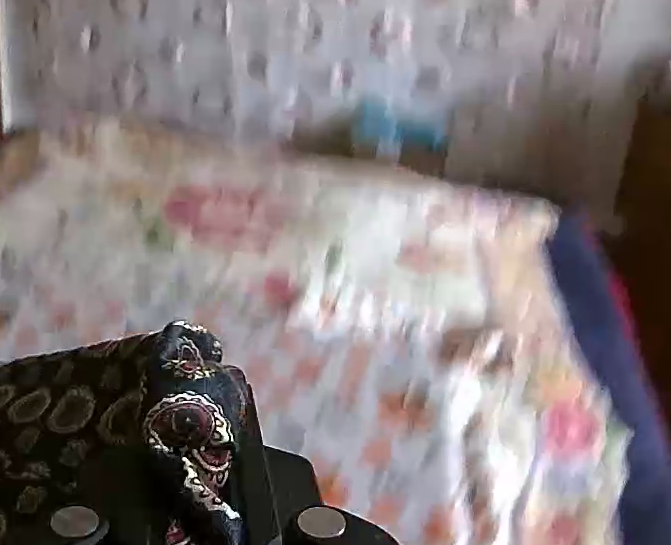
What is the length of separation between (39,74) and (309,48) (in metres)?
1.047

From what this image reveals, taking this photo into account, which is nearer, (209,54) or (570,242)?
(570,242)

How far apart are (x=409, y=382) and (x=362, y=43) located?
1.438 metres

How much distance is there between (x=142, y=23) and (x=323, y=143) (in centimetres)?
76.7

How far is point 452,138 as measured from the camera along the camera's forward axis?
6.890 feet

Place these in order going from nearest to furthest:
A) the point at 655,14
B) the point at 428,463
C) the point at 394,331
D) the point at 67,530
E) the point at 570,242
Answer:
the point at 67,530
the point at 428,463
the point at 394,331
the point at 570,242
the point at 655,14

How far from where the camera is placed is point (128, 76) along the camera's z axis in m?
2.114

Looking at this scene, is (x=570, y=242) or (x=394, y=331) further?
(x=570, y=242)

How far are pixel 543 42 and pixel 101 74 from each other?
5.141 feet

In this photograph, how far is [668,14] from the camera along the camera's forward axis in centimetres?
180.2

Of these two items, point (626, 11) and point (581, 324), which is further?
point (626, 11)

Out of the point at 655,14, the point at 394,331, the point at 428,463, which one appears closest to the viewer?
the point at 428,463

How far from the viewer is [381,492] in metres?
0.702

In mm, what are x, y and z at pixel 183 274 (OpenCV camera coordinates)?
(-254, 4, 1040)

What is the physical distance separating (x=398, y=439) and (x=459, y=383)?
0.152 metres

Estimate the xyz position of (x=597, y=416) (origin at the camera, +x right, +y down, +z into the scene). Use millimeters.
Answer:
(415, 218, 901)

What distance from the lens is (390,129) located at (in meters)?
1.993

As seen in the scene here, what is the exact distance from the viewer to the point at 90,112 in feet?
7.184

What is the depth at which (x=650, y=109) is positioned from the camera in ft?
6.180

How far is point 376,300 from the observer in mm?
1072

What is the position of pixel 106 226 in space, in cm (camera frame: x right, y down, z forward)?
(-42.9, -8.7, 113.3)

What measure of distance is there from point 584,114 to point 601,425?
4.675 ft

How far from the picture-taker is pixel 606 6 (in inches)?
71.69
